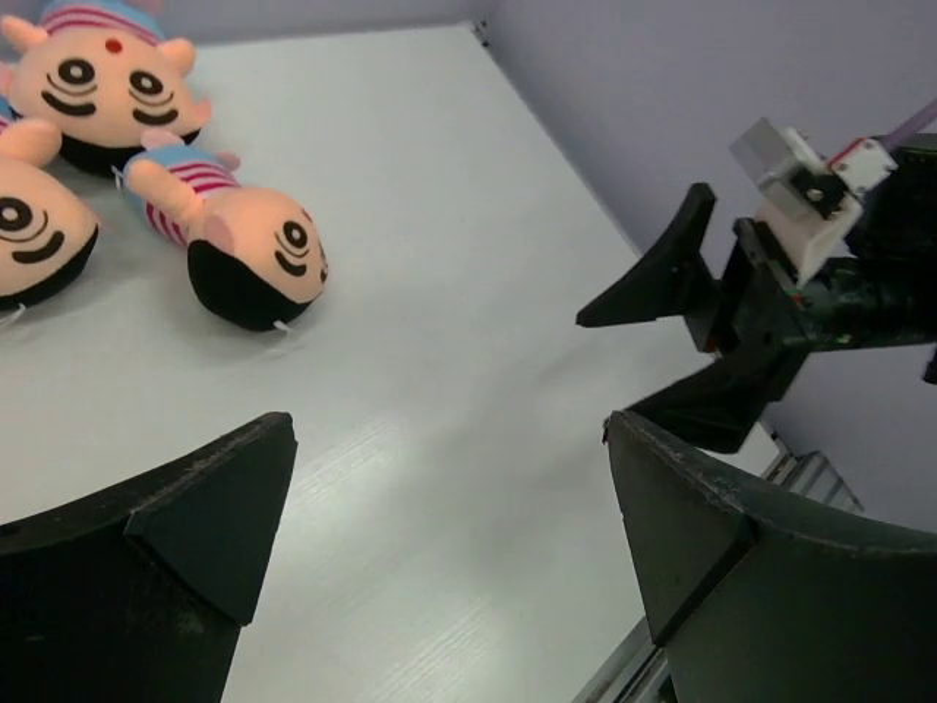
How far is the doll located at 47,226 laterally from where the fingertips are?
Looks like 26.5 cm to the left.
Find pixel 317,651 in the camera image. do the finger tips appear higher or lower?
In the camera image, the finger tips appear higher than pixel 317,651.
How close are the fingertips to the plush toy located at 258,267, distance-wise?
About 28.6 cm.
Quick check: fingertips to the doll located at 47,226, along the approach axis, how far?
Roughly 21.4 cm.
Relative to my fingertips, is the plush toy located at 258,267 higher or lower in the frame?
In the frame, the plush toy located at 258,267 appears higher than the fingertips.
